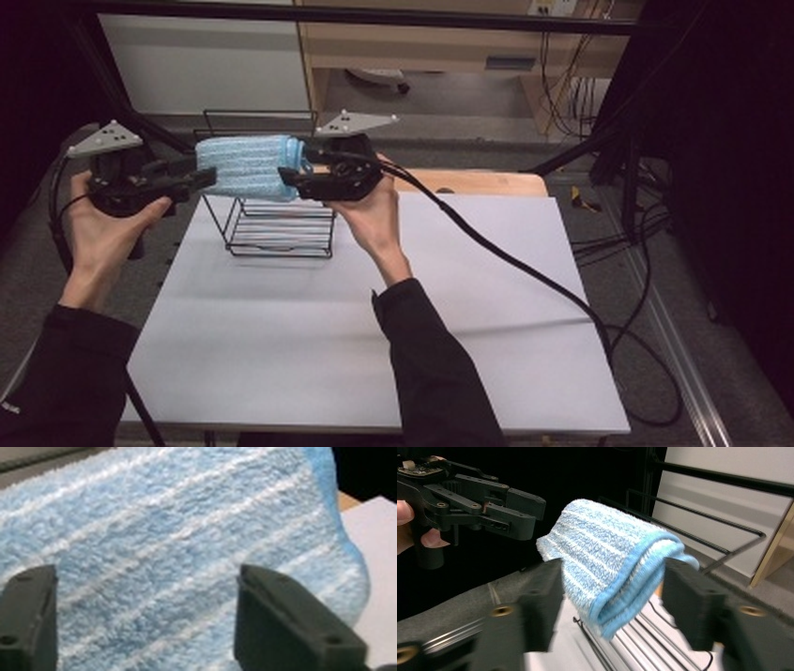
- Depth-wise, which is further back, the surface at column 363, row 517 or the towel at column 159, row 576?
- The surface at column 363, row 517.
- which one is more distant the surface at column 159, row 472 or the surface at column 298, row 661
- The surface at column 159, row 472.
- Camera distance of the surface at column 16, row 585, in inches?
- Approx. 3.6 inches.
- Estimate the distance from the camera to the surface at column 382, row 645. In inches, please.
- Approx. 20.6 inches.
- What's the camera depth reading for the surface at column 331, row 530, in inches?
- Approx. 7.3 inches.
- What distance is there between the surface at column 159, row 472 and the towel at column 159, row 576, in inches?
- Approx. 1.3 inches.
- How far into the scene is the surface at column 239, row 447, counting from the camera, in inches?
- Approx. 6.8 inches.
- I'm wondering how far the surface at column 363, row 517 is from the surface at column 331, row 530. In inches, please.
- Approx. 22.4 inches.
